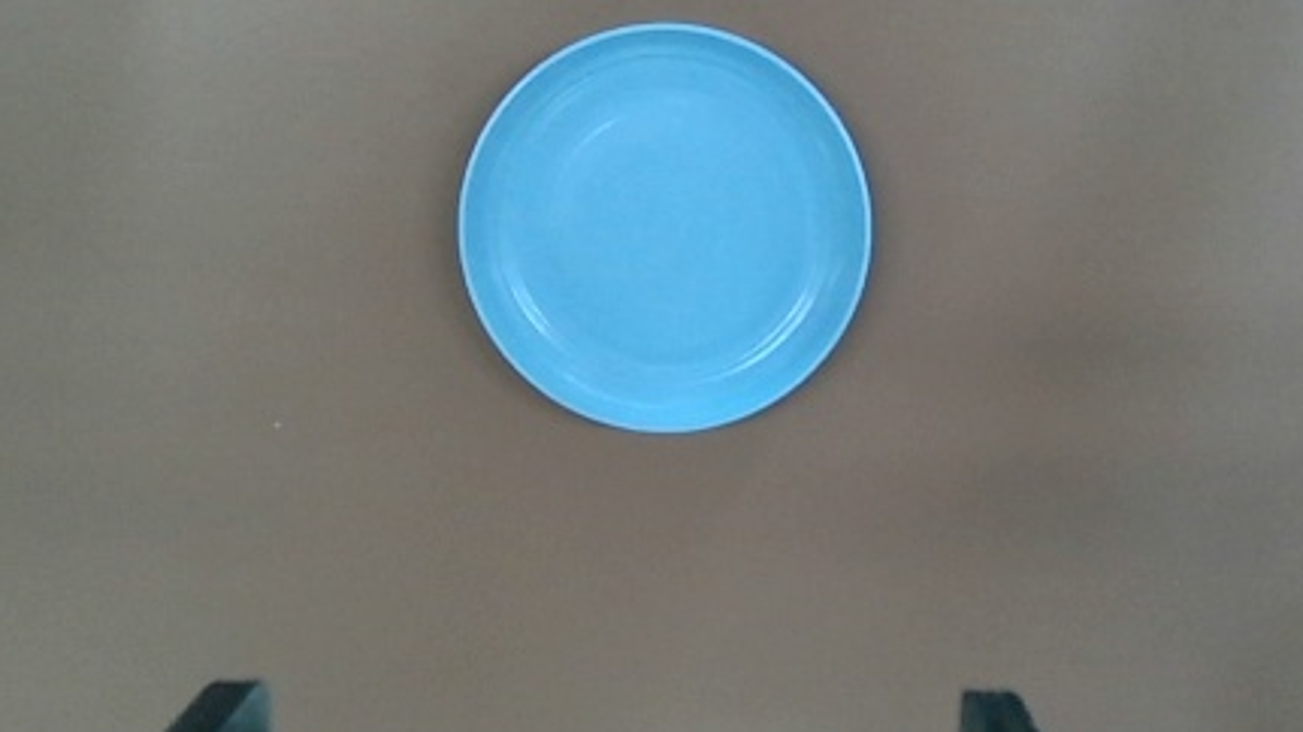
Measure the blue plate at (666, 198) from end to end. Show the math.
Physical span ≈ 20.0 cm
Opposite edges: (461, 228), (869, 228)
Span in the image = 869 - 461 = 408 px
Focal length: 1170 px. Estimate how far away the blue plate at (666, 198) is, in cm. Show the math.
Depth = focal length * physical span / span in the image = 1170 * 20.0 / 408 = 57.4 cm
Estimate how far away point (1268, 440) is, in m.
0.612
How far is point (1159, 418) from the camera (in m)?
0.609
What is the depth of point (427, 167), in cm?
58.2
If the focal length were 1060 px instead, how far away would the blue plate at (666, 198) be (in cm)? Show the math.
Depth = focal length * physical span / span in the image = 1060 * 20.0 / 408 = 52.0 cm
